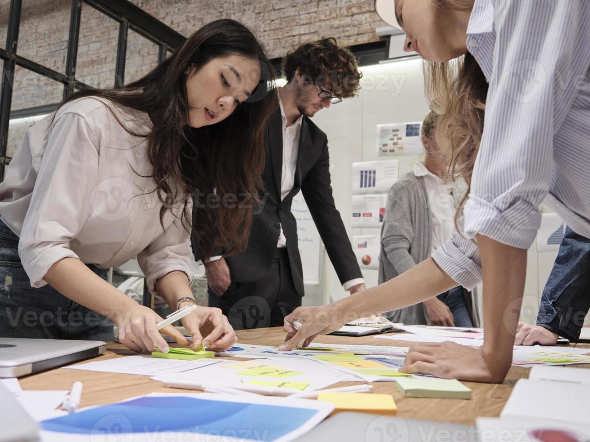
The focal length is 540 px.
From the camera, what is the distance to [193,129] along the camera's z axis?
5.43 feet

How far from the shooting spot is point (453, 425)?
1.61 feet

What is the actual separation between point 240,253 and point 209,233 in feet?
1.32

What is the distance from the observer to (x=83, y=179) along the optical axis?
3.64ft

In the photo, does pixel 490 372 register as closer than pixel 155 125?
Yes

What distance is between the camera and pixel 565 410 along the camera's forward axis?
48 centimetres

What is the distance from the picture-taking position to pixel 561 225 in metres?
3.77

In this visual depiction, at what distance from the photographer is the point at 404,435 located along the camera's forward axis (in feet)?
1.49

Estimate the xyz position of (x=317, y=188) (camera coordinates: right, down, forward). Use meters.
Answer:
(0.11, -0.16, 2.60)

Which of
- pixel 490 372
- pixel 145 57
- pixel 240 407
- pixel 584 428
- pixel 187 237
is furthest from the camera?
pixel 145 57

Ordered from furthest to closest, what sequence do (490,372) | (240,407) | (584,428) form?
(490,372), (240,407), (584,428)

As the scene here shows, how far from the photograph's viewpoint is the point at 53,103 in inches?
122

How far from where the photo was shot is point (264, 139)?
2.33 metres

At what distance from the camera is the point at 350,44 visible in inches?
169

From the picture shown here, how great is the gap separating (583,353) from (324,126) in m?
3.42

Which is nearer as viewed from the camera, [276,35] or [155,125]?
[155,125]

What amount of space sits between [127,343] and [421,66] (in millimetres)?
3637

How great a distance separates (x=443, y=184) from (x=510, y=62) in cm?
218

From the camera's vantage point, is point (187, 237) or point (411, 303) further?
point (187, 237)

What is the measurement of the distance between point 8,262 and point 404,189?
2.06m

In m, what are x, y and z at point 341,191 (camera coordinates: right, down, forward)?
(0.38, -0.25, 4.39)

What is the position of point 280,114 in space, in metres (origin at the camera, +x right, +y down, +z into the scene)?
(-0.07, -0.48, 2.40)

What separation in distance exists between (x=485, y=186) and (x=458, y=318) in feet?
6.71
